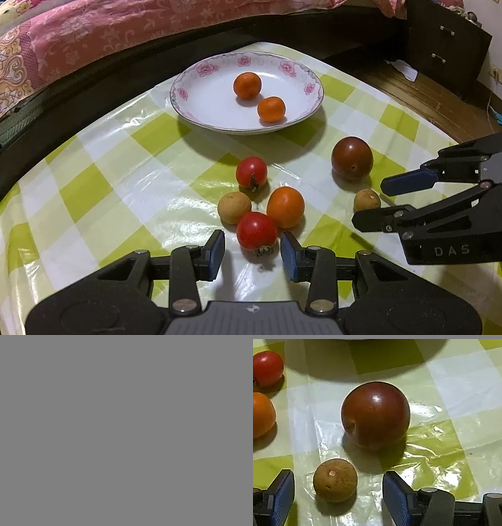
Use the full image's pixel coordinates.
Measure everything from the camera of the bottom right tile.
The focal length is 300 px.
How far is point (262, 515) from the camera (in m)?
0.094
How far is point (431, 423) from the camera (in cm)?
19.8
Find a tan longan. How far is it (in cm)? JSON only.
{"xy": [335, 480], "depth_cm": 16.0}
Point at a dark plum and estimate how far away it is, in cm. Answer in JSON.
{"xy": [375, 419], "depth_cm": 16.8}
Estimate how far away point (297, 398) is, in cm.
22.3
